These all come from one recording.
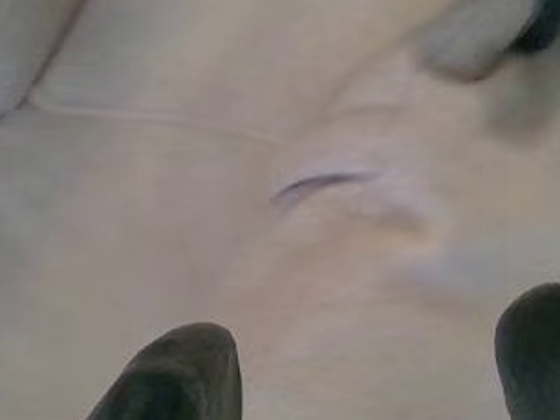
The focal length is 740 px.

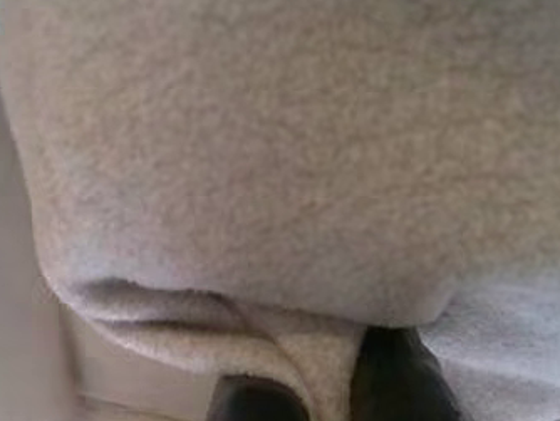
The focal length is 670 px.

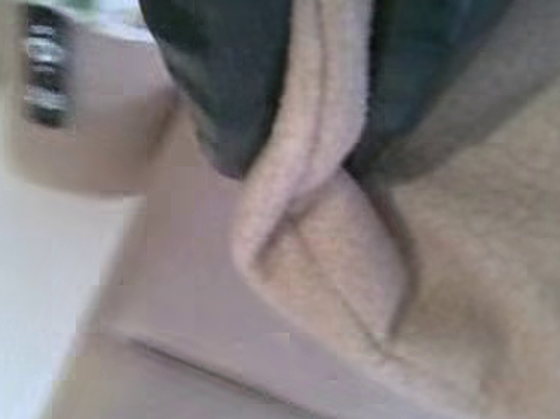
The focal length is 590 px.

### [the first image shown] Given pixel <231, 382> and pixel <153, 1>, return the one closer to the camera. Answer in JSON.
{"value": "pixel <231, 382>"}

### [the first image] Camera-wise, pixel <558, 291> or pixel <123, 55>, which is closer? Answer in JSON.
{"value": "pixel <558, 291>"}

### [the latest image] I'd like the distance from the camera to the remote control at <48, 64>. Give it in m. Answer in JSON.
{"value_m": 0.598}

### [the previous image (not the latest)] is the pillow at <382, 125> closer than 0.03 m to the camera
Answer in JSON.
{"value": false}

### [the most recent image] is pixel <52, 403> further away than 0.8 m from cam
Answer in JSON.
{"value": false}

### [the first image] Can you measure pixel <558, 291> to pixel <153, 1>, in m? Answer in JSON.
{"value_m": 0.410}

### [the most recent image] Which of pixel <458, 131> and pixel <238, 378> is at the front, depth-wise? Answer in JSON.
{"value": "pixel <458, 131>"}

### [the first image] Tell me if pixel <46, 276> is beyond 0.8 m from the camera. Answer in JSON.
{"value": false}

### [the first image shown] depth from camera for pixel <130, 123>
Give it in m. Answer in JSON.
{"value_m": 0.424}

